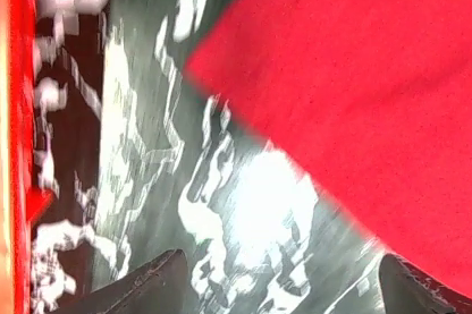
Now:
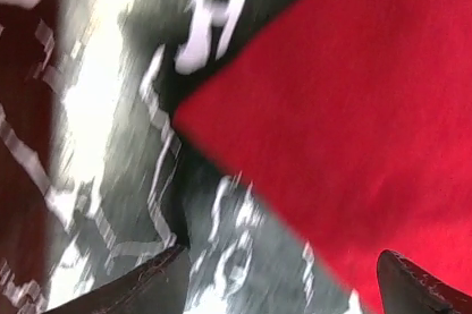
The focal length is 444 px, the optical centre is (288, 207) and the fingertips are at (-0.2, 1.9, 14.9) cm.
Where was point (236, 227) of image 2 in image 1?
[222, 133]
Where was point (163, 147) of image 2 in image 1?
[170, 85]
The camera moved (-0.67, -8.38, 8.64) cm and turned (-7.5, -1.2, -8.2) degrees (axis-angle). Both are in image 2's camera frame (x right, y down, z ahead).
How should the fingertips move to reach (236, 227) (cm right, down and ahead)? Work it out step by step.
In image 1: (222, 133)
Lens distortion: small
With the camera's turn undone = (222, 133) rotated by (7.5, 1.2, 8.2) degrees = (245, 64)
Parallax in y = 64 - 227 = -163 px
Pixels from centre = 64 - 207 = -143 px
Depth = (focal length · move down - pixels from centre · move ahead) / parallax = (444 · (-8.38) - (-143) · 8.64) / (-163) = (-3720.72 - (-1235.52)) / (-163) = -2485.2 / (-163) = 15.2 cm
Right of the camera = (x - centre x) · depth / focal length = (236 - 288) · 15.2 / 444 = -1.8 cm
Down from the camera = (y - centre y) · depth / focal length = (227 - 207) · 15.2 / 444 = 0.7 cm
Offset = (right, down, depth) - fingertips = (-1.8, 0.7, 15.2) - (-0.2, 1.9, 14.9) = (-1.6, -1.2, 0.3) cm
Between the fingers? maybe
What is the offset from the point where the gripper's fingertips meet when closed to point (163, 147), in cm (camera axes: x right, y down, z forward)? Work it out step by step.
In image 1: (170, 85)
Lens distortion: small
With the camera's turn undone = (170, 85) rotated by (7.5, 1.2, 8.2) degrees = (198, 5)
Parallax in y = 5 - 147 = -142 px
Pixels from centre = 5 - 207 = -202 px
Depth = (focal length · move down - pixels from centre · move ahead) / parallax = (444 · (-8.38) - (-202) · 8.64) / (-142) = (-3720.72 - (-1745.28)) / (-142) = -1975.44 / (-142) = 13.9 cm
Right of the camera = (x - centre x) · depth / focal length = (163 - 288) · 13.9 / 444 = -3.9 cm
Down from the camera = (y - centre y) · depth / focal length = (147 - 207) · 13.9 / 444 = -1.9 cm
Offset = (right, down, depth) - fingertips = (-3.9, -1.9, 13.9) - (-0.2, 1.9, 14.9) = (-3.7, -3.8, -1.0) cm
Between the fingers? no
